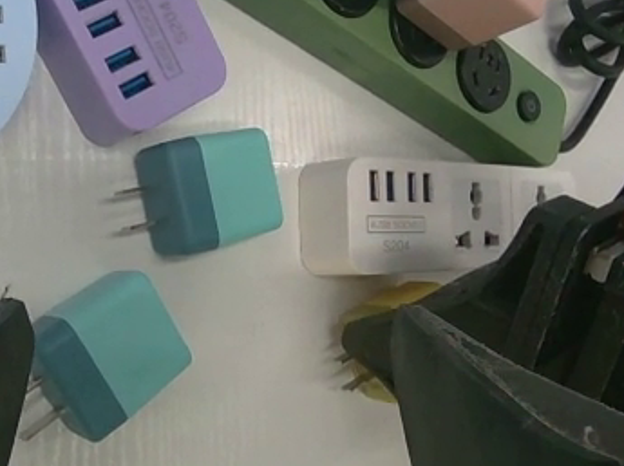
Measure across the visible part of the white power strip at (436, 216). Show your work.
Real size ≈ 4.8 cm
Opposite edges: (436, 161), (436, 271)
Size in the image = 271 − 161 = 110 px
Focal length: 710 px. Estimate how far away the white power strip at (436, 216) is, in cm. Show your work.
Depth = focal length × real size ÷ size in the image = 710 × 4.8 ÷ 110 = 31.0 cm
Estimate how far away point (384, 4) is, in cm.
29.8
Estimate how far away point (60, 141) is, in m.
0.250
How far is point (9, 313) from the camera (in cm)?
13.5
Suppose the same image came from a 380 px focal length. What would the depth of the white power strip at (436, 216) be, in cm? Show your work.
Depth = focal length × real size ÷ size in the image = 380 × 4.8 ÷ 110 = 16.6 cm
